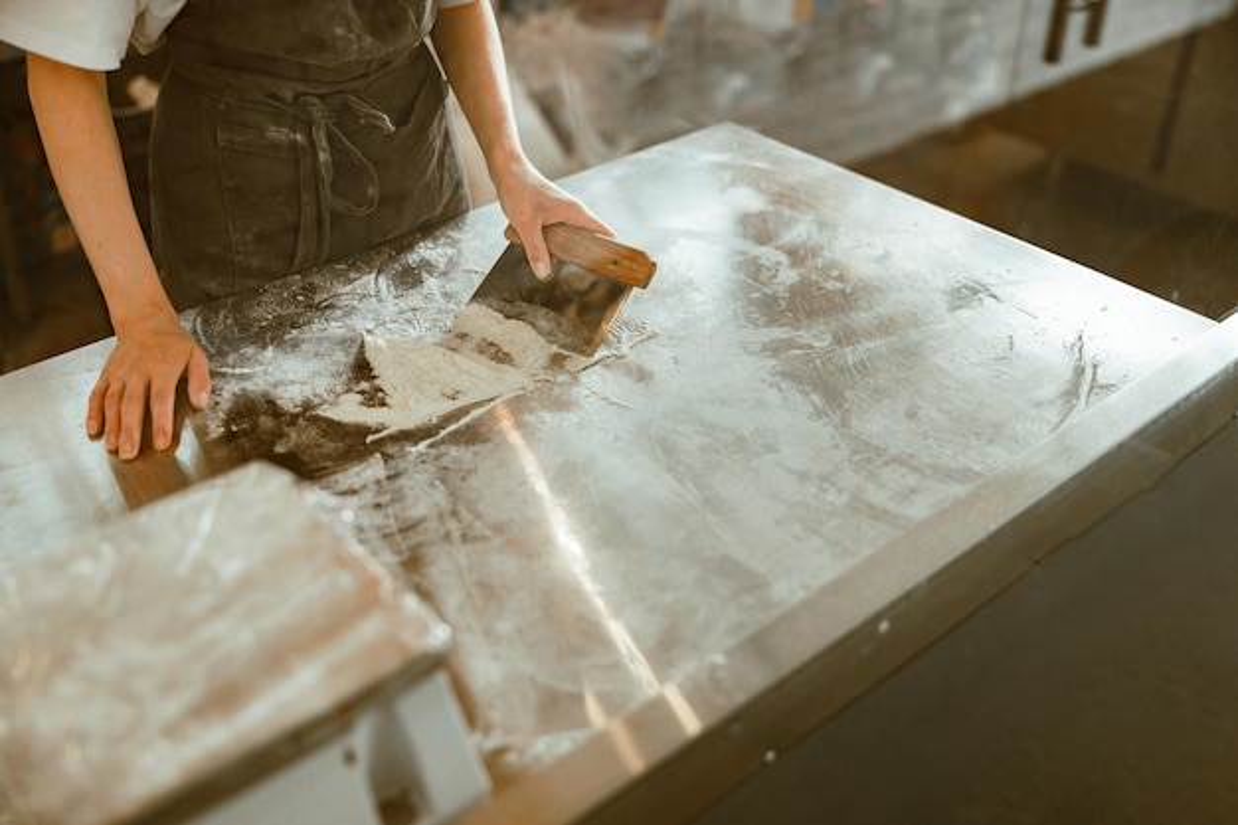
What would a ruler say the dough scraper is, lengthwise, in m?
About 0.15 m.
For this image, determine the depth of the dough scraper. Use m.
About 1.31 m.
